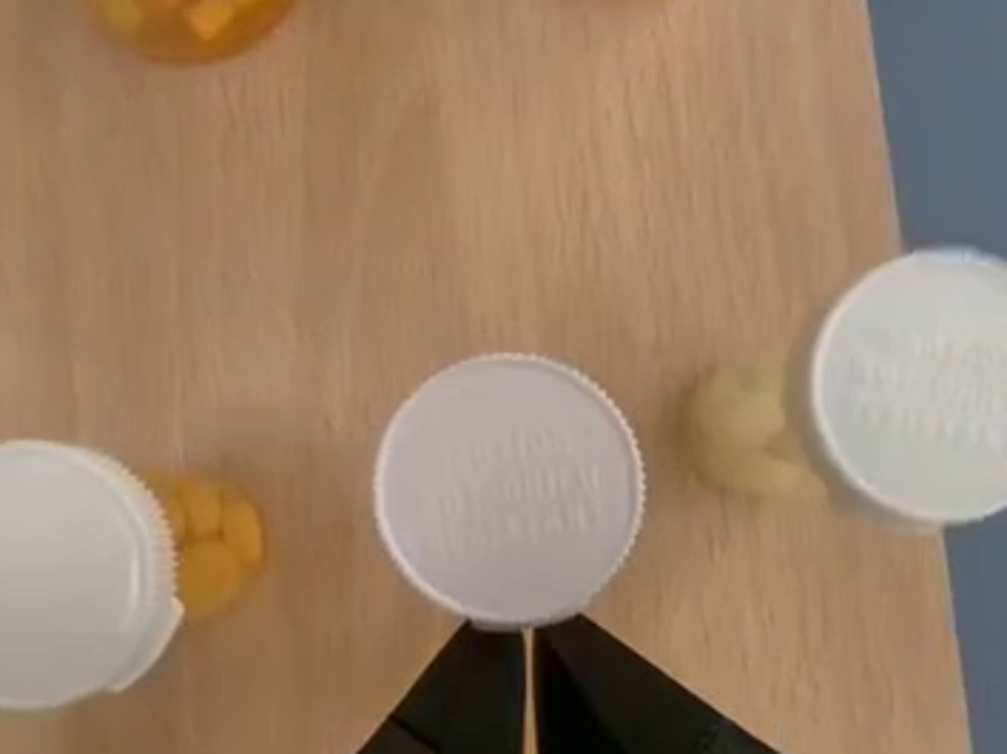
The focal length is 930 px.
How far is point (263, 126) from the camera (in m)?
0.154
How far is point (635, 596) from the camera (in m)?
0.155
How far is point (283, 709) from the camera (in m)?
0.155
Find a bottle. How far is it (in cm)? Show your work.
Pixel: (507, 487)
Endpoints: (509, 354), (509, 627)
Size in the image = 627 - 354 = 273 px
True size ~ 2.7 cm
Distance = focal length * true size / size in the image = 930 * 2.7 / 273 = 9.2 cm
